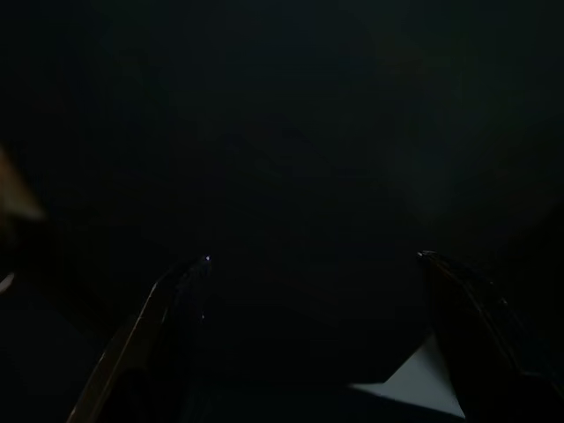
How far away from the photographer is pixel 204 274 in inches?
4.09

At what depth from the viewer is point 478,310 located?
77mm

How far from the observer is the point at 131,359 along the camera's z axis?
0.07m

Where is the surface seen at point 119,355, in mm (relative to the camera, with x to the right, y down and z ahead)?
(-32, 29, 70)

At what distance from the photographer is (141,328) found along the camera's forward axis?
0.247 feet

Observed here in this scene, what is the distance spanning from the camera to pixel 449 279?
9.2 cm

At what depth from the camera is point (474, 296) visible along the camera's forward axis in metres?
0.08

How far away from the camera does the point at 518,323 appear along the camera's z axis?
7.2 cm

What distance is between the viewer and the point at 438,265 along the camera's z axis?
10.0 cm

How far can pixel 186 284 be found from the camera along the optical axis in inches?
3.66

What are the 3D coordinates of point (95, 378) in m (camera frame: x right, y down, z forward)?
(-0.034, 0.031, 0.065)
